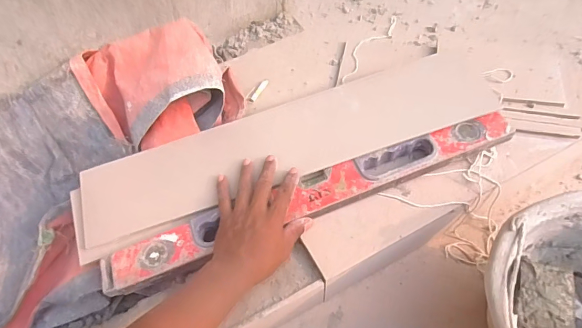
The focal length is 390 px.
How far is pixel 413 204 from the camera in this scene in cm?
53.3

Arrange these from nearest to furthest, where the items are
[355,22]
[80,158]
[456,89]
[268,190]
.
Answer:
[268,190]
[456,89]
[80,158]
[355,22]

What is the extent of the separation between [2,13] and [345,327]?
63.6 centimetres

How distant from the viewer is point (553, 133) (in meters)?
0.57

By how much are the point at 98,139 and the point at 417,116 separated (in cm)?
49.4

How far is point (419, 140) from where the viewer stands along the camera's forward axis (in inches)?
21.42

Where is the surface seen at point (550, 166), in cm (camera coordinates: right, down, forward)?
(42.2, 0.4, 63.9)

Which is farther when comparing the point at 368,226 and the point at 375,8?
the point at 375,8

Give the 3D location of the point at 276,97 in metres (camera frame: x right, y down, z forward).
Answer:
(-0.025, -0.109, 0.646)

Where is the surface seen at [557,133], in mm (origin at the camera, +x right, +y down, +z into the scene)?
(384, -44, 566)

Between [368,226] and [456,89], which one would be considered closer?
[368,226]

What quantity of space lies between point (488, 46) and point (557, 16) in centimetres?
16.4

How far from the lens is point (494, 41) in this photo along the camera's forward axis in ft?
2.22

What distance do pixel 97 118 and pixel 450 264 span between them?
0.58 meters

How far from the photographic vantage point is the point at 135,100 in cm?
57.8

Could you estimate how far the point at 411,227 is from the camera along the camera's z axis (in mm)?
515

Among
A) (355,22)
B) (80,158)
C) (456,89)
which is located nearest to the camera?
(456,89)

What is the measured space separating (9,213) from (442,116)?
672mm

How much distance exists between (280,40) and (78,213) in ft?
1.45

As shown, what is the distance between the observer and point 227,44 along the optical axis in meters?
0.73

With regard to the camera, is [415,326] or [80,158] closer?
[415,326]

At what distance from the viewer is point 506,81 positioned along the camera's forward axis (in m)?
0.61

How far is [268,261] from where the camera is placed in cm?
46.1
